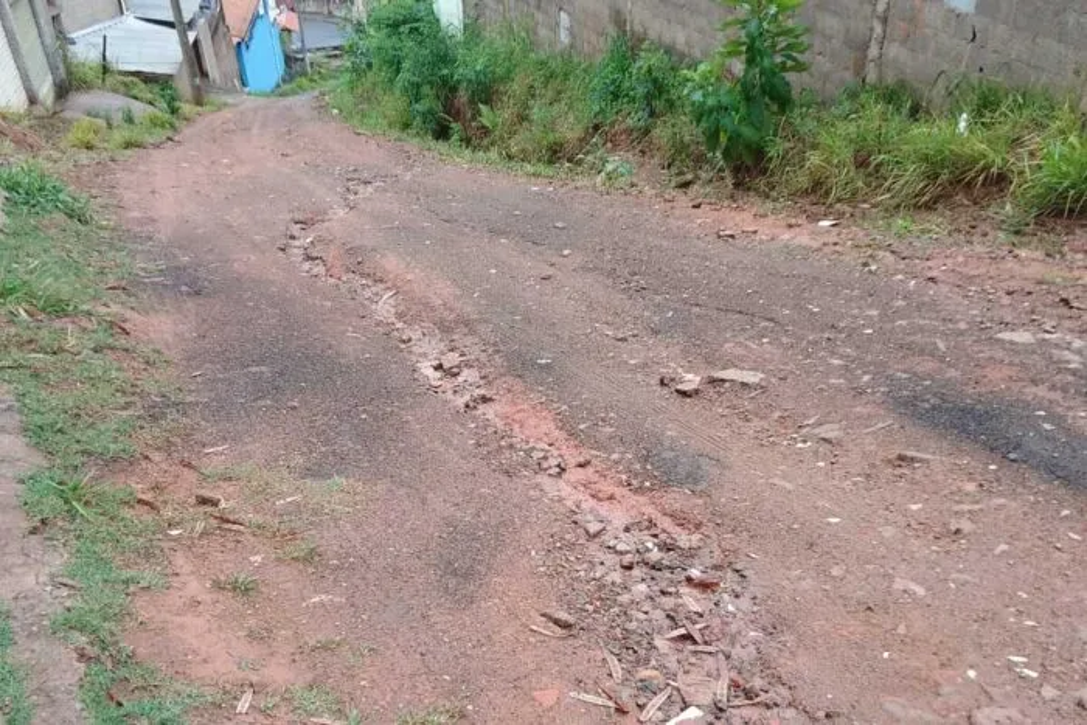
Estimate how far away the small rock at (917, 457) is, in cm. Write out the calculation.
Endpoints: (894, 457), (936, 457)
Physical size ≈ 17.3 cm
Size in the image = 936 - 894 = 42 px
Focal length ≈ 860 px
Distance = focal length × physical size / size in the image = 860 × 17.3 / 42 = 354.2 cm
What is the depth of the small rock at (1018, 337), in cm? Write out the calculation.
Endpoints: (995, 337), (1036, 337)
Physical size ≈ 20.2 cm
Size in the image = 1036 - 995 = 41 px
Distance = focal length × physical size / size in the image = 860 × 20.2 / 41 = 423.7 cm
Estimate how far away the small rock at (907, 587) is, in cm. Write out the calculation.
Endpoints: (893, 582), (927, 593)
Physical size ≈ 12.4 cm
Size in the image = √((927 - 893)² + (593 - 582)²) = 36 px
Distance = focal length × physical size / size in the image = 860 × 12.4 / 36 = 296.2 cm
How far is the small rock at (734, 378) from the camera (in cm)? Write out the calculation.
Endpoints: (709, 375), (764, 382)
Physical size ≈ 28.2 cm
Size in the image = √((764 - 709)² + (382 - 375)²) = 55 px
Distance = focal length × physical size / size in the image = 860 × 28.2 / 55 = 440.9 cm
